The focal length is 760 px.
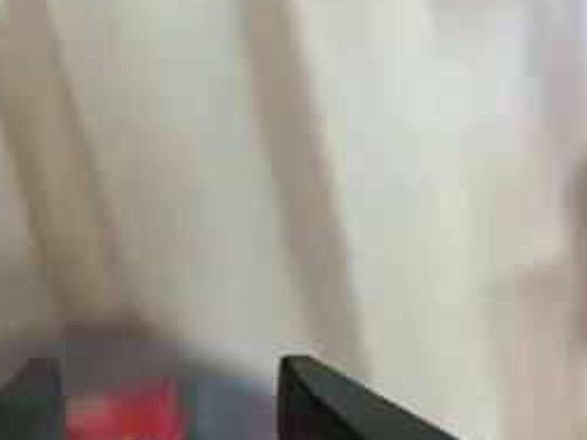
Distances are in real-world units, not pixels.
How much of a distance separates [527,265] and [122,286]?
0.14 metres

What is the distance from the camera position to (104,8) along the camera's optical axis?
9.11 inches

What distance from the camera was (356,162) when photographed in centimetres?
26.5

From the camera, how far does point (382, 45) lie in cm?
26.3

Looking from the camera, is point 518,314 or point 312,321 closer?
point 312,321

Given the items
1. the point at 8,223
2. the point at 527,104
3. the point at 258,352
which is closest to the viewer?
the point at 8,223

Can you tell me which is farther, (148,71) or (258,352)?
(258,352)

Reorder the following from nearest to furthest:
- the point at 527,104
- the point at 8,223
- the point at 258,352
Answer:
the point at 8,223, the point at 258,352, the point at 527,104

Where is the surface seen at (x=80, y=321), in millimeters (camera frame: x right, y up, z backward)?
(-68, -33, -238)

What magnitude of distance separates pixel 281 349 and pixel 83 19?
12.6 cm

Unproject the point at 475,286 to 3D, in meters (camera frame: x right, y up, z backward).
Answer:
(0.061, -0.024, -0.284)

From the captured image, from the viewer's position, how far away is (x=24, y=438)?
0.240 ft

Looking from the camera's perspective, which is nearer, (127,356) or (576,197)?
(127,356)

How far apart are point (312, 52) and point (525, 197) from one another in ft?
0.30

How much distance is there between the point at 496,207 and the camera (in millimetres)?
284

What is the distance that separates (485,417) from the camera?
0.29 m

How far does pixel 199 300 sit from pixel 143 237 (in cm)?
2.8

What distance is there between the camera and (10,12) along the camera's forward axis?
0.728 feet

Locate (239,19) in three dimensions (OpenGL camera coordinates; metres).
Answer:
(-0.018, 0.063, -0.246)

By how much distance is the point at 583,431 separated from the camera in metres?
0.31

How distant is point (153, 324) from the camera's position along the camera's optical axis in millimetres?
247

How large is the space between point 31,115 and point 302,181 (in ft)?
0.30

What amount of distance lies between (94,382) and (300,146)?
0.337 ft
